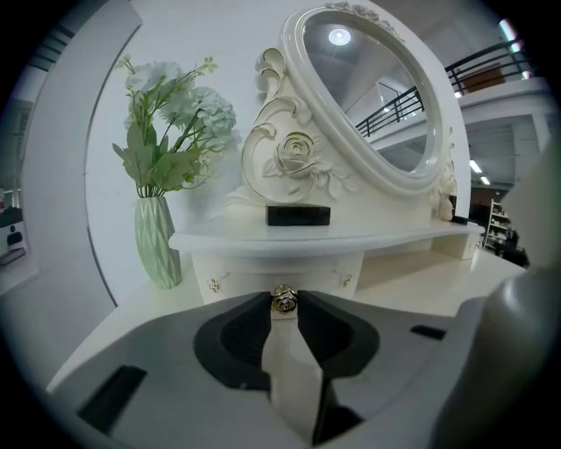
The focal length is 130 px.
Work out which of the little gold rose knob near (282,301) and the black compact near (298,214) is closer to the camera. little gold rose knob
Find which of pixel (386,239) and pixel (195,174) lies farther from the camera. pixel (195,174)
Given 180 mm, is the small drawer near (280,266) nearer the camera than that? yes
Quick sanity check: pixel (170,306) more than 60 mm out from the camera? yes
Pixel (360,203) and pixel (221,281): which of them is farther from the lens? pixel (360,203)
Checking: how far is pixel (274,298) from my camera right now (mm)? Leave out the unit. 101
What's the distance to pixel (176,158) from the camera position (mm)? Leave out the unit. 117
